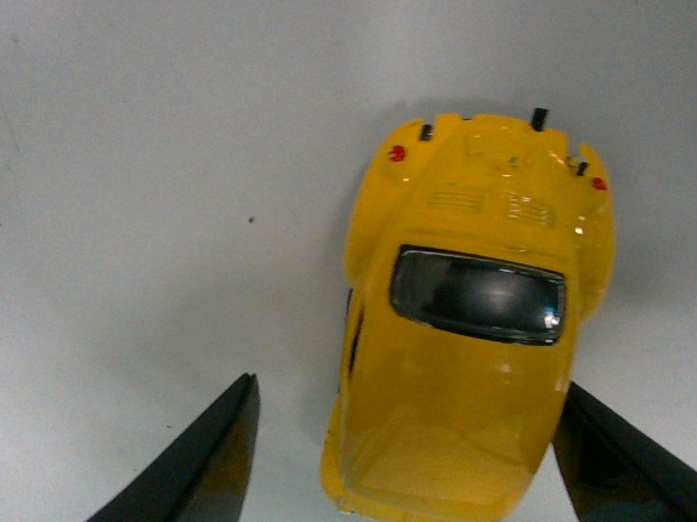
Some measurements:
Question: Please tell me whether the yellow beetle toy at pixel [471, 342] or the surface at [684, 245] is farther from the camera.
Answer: surface at [684, 245]

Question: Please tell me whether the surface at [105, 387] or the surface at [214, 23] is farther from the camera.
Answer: surface at [105, 387]

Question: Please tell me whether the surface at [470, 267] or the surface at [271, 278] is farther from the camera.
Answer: surface at [271, 278]

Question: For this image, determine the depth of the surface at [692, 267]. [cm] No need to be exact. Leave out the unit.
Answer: 10

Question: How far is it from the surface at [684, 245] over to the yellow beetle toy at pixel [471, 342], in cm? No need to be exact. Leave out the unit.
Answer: 5

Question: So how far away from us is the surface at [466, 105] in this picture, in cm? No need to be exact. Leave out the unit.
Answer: 9

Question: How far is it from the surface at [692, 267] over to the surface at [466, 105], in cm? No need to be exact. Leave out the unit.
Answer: 6

